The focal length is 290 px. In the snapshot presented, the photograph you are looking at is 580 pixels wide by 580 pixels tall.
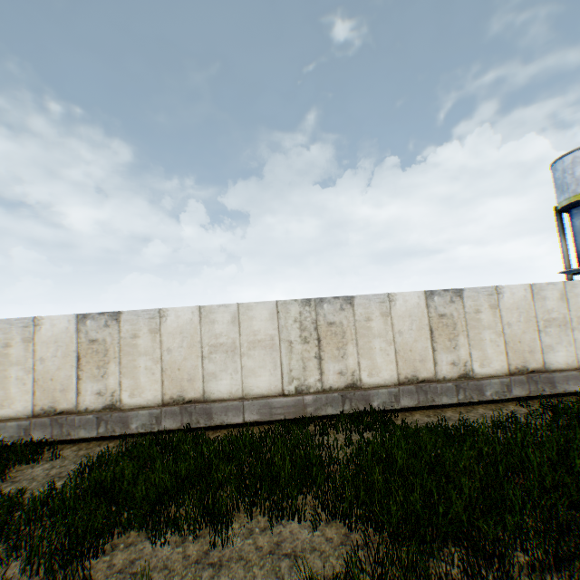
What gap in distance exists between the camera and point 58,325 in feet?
28.9

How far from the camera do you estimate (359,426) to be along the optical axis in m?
8.24

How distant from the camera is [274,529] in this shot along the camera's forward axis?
173 inches

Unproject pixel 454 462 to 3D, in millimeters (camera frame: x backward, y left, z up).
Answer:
(-5754, -3264, -3425)

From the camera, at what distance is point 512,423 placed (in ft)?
23.3

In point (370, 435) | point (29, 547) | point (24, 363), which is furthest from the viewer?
point (24, 363)

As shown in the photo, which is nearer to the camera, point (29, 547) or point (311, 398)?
point (29, 547)

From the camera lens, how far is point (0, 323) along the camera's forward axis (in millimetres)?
8719

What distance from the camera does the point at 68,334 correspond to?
8.80m

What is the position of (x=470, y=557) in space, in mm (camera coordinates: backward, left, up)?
(-3336, -2080, -3081)

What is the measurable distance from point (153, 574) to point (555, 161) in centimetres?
2820

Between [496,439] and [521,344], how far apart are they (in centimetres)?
485

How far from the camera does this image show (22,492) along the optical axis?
5602 mm

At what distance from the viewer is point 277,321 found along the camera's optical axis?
920cm

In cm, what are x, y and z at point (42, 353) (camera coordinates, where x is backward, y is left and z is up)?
(-870, 743, -192)

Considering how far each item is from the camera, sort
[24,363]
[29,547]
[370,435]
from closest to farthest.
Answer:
[29,547]
[370,435]
[24,363]

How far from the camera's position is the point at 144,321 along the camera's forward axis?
29.4 feet

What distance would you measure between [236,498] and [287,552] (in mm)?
1296

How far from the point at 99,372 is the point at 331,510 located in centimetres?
769

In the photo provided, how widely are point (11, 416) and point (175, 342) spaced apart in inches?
199

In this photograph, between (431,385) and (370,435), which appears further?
(431,385)

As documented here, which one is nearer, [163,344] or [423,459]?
[423,459]

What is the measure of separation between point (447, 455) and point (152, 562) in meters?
5.31
